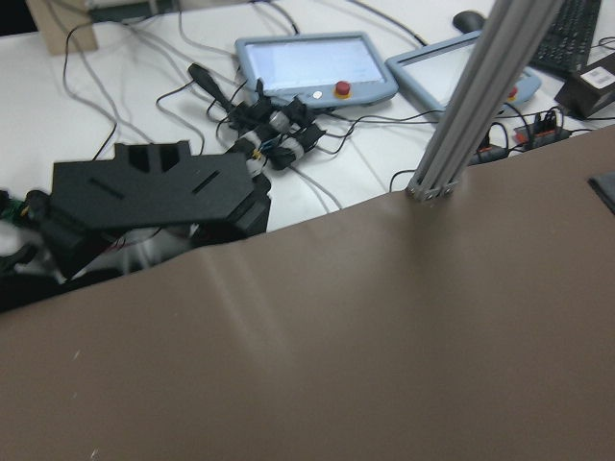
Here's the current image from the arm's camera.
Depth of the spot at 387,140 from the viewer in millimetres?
About 897 mm.

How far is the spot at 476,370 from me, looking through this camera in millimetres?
About 517 mm.

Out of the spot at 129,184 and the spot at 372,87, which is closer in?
The spot at 129,184.

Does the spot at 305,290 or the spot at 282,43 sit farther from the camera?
The spot at 282,43.

